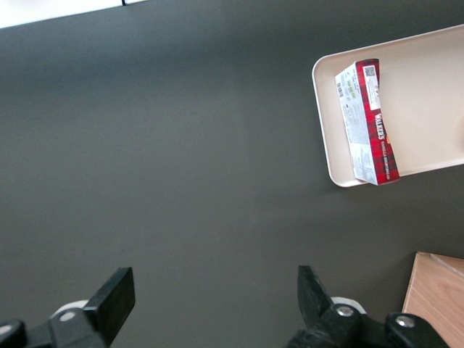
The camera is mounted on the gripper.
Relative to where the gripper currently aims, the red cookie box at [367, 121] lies 24 cm right and 9 cm up.
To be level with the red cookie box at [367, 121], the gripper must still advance 33 cm.
